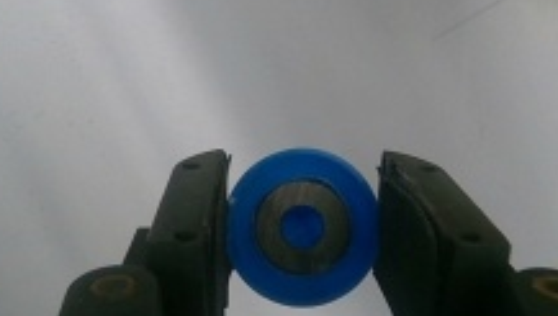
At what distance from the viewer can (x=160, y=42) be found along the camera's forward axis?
0.712 ft

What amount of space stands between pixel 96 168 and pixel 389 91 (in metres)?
0.121

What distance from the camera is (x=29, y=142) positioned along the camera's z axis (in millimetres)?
216

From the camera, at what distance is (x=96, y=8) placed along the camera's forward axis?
0.214 metres

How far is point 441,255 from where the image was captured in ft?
0.255

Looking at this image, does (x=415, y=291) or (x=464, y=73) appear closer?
(x=415, y=291)

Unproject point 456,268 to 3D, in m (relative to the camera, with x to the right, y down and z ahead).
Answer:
(0.024, 0.015, 0.075)

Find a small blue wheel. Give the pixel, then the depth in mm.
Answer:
(304, 227), 89 mm

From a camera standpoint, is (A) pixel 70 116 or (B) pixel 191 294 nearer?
(B) pixel 191 294

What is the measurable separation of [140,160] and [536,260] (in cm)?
17.0

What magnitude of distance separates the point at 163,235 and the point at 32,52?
6.53 inches

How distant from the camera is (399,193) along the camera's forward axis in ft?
0.304

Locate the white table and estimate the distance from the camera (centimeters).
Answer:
(34, 32), 21.3 centimeters

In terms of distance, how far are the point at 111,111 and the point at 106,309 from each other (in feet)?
0.530

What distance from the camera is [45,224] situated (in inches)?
8.62

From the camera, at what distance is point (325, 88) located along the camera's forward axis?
0.224 metres

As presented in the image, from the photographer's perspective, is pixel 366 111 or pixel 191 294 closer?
pixel 191 294

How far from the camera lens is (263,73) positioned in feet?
0.727

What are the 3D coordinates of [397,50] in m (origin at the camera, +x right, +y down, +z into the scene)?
(0.046, -0.042, 0.225)
